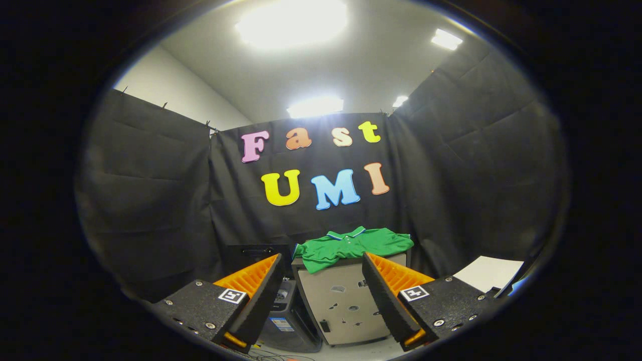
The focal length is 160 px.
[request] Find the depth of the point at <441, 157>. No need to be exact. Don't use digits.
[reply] nine hundred sixty-one millimetres
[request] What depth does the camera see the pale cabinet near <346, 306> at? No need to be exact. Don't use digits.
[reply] four hundred forty-six millimetres
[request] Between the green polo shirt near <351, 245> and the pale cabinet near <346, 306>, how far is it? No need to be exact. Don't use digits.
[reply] two hundred eighty-three millimetres
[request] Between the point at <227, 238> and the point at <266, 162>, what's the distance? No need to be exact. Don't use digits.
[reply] seven hundred ninety-four millimetres
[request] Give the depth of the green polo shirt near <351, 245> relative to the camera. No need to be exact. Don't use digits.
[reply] five hundred twenty-three millimetres
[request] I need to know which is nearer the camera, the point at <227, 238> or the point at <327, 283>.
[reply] the point at <327, 283>
